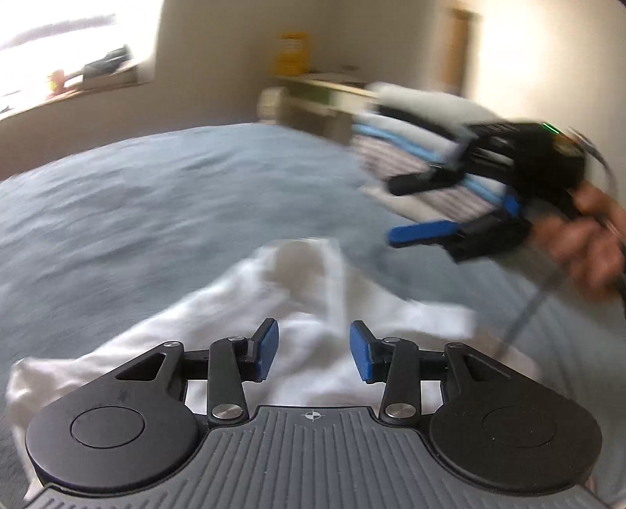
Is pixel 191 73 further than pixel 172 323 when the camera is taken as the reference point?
Yes

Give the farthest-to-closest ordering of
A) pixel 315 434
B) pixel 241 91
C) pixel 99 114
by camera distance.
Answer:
pixel 241 91 → pixel 99 114 → pixel 315 434

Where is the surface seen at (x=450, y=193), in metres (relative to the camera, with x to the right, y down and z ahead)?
(0.211, -0.100, 0.412)

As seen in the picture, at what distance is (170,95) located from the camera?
3.755 ft

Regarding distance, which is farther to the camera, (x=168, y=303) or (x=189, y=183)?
(x=189, y=183)

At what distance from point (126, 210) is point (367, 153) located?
1.350 ft

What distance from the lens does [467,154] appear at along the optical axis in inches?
6.56

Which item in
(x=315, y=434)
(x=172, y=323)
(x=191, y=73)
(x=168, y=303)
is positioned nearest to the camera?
(x=315, y=434)

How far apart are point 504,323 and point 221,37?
163.0cm

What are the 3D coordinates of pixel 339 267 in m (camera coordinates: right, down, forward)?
(0.025, 0.010, 0.297)

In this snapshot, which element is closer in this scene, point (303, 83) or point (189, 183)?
point (189, 183)

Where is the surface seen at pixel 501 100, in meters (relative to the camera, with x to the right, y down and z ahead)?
(0.926, -0.775, 1.069)

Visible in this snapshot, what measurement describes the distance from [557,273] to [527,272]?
124mm

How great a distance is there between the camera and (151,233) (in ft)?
1.07

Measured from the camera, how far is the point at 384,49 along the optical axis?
134.1cm

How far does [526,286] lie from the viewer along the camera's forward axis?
366 mm

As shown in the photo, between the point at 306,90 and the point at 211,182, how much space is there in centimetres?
110.3

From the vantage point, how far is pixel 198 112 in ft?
4.24

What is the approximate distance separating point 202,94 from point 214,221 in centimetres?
125.9

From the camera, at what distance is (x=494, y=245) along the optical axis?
0.704ft

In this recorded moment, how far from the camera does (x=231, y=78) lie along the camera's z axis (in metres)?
1.31

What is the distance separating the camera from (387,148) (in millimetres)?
467

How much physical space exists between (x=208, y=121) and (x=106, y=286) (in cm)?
138.8
